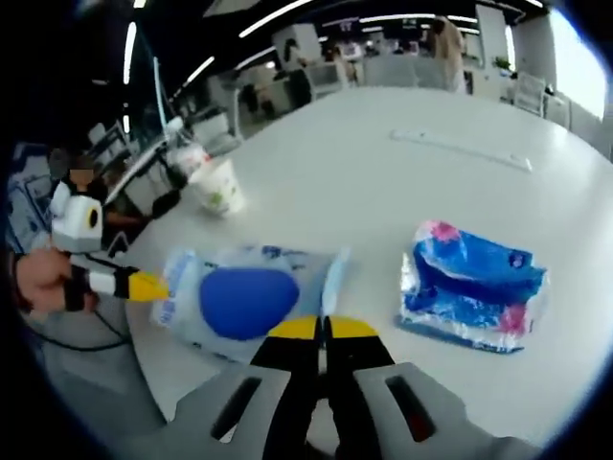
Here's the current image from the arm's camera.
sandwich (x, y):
no sandwich in this image
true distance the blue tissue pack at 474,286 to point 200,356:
25.5 cm
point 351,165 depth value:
30.8 cm
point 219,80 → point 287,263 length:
482.9 cm
